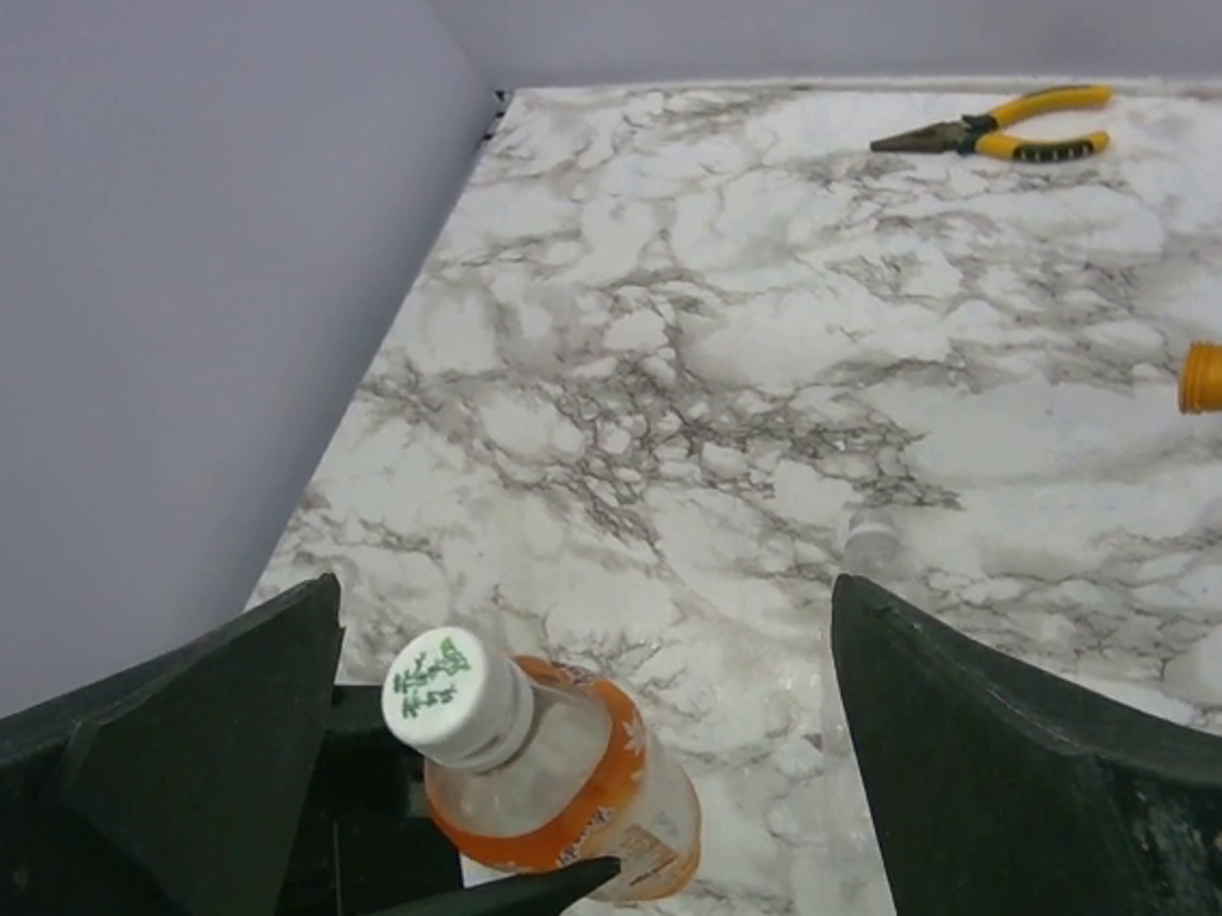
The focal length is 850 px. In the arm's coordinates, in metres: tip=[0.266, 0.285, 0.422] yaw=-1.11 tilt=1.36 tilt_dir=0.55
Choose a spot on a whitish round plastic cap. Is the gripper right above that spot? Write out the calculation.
Whitish round plastic cap: at (457, 701)
Going straight down, the gripper lands at: (904, 815)
Offset right in the picture ≈ -0.048 m
Offset up in the picture ≈ -0.005 m (measured parallel to the ground, though from here the point appears above the landing spot)
Picture right, in the arm's axes = (cos(yaw), sin(yaw)) = (cos(-1.11), sin(-1.11)) = (0.445, -0.896)
Picture up, in the arm's axes = (-sin(yaw), cos(yaw)) = (0.896, 0.445)
Move = offset right · picture right + offset up · picture up = -0.048 · (0.445, -0.896) + (-0.005) · (0.896, 0.445) = (-0.026, 0.041) m
New position = tip + move = (0.266, 0.285) + (-0.026, 0.041) = (0.240, 0.326) m
Distance to move = √((-0.026)² + 0.041²) = 0.049 m
Lined up (within 0.02 m)? 0.049 ≥ 0.02, so no
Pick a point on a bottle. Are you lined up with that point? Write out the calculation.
Bottle: at (548, 774)
Going straight down, the gripper lands at: (904, 815)
Offset right in the picture ≈ -0.048 m
Offset up in the picture ≈ -0.015 m (measured parallel to the ground, though from here the point appears above the landing spot)
Picture right, in the arm's axes = (cos(yaw), sin(yaw)) = (cos(-1.11), sin(-1.11)) = (0.445, -0.896)
Picture up, in the arm's axes = (-sin(yaw), cos(yaw)) = (0.896, 0.445)
Move = offset right · picture right + offset up · picture up = -0.048 · (0.445, -0.896) + (-0.015) · (0.896, 0.445) = (-0.035, 0.036) m
New position = tip + move = (0.266, 0.285) + (-0.035, 0.036) = (0.231, 0.321) m
Distance to move = √((-0.035)² + 0.036²) = 0.050 m
Lined up (within 0.02 m)? 0.050 ≥ 0.02, so no
